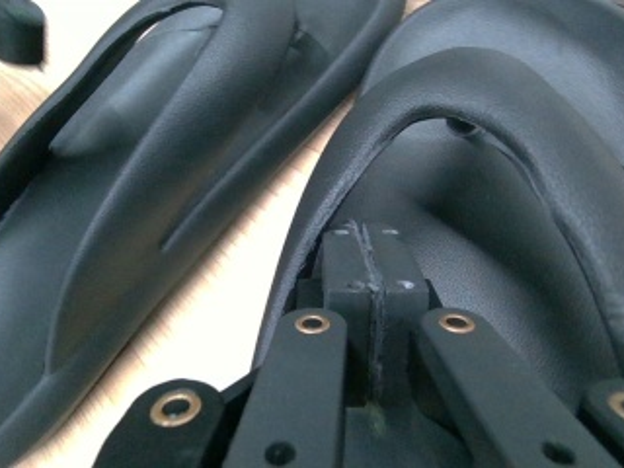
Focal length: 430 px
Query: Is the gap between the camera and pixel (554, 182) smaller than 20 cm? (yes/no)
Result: yes
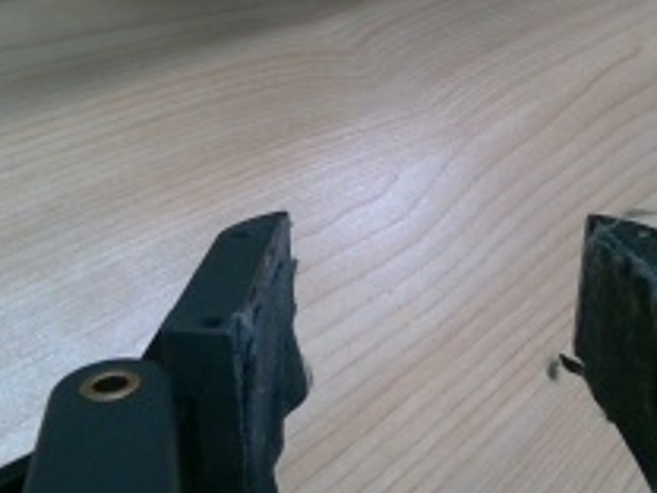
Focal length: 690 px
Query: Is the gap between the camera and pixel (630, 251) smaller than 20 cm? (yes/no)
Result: yes
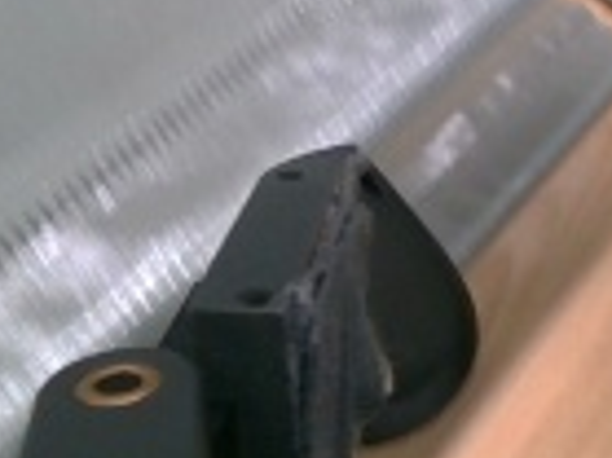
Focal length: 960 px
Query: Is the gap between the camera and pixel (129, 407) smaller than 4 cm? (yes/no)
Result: no
